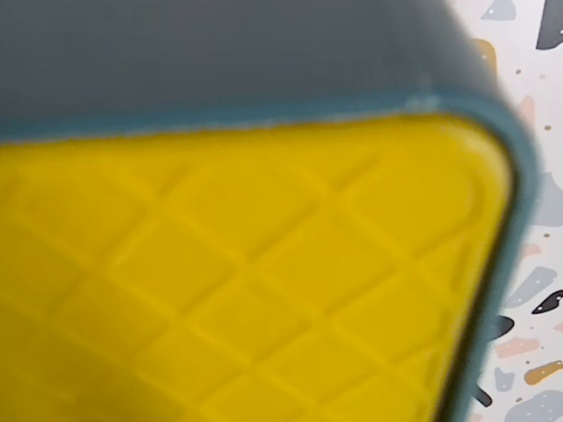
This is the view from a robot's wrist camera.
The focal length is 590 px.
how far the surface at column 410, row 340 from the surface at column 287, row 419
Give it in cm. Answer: Best guess: 1.8 cm.
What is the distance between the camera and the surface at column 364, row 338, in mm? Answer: That's 63 mm.
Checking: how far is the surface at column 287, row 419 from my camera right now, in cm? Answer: The camera is 7.0 cm from the surface at column 287, row 419.
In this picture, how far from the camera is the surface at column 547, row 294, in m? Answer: It's 0.534 m away.
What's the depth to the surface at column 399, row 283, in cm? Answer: It's 5.9 cm away.
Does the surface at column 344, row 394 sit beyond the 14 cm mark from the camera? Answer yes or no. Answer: No
